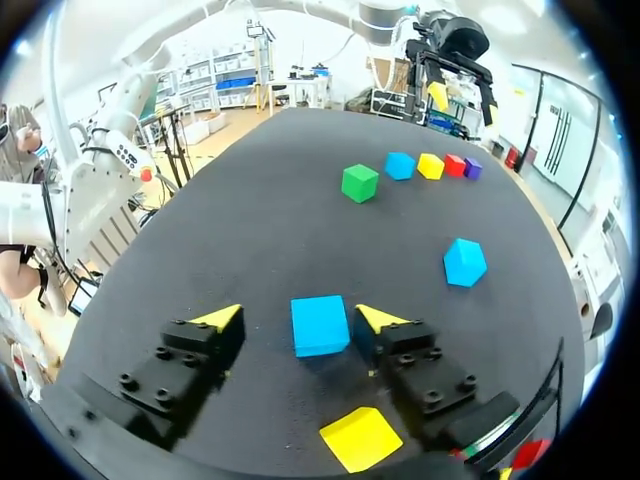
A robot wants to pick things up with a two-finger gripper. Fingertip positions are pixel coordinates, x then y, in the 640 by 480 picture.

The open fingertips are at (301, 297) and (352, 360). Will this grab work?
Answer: Yes

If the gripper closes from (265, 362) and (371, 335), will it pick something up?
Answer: Yes

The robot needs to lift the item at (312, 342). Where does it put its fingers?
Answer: [[276, 334], [355, 329]]

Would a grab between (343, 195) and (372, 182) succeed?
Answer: Yes

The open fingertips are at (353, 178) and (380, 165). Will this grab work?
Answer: No

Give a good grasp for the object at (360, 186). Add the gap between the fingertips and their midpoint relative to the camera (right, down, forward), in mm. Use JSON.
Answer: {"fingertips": [[333, 198], [383, 182]], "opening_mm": 79, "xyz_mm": [64, -50, 237]}

